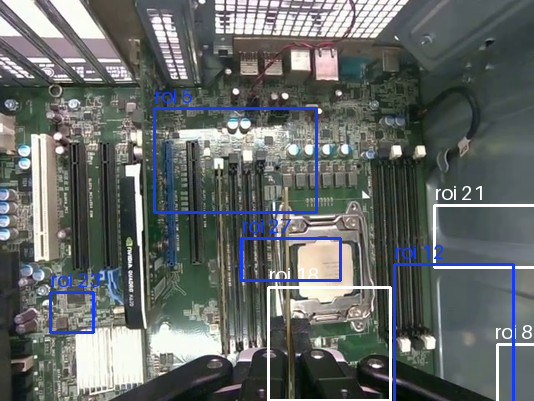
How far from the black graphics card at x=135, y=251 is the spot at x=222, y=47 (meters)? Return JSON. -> {"answer_m": 0.147}
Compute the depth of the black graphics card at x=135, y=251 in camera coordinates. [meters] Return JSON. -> {"answer_m": 0.174}
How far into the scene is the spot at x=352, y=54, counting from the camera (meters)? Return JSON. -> {"answer_m": 0.244}
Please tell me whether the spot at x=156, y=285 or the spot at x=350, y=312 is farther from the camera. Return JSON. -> {"answer": "spot at x=350, y=312"}
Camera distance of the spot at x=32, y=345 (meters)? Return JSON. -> {"answer_m": 0.229}
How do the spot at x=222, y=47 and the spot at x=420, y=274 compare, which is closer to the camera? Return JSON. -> {"answer": "spot at x=222, y=47"}
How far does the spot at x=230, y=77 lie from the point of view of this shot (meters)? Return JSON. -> {"answer_m": 0.250}
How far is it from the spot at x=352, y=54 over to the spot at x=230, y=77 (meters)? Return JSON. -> {"answer_m": 0.093}
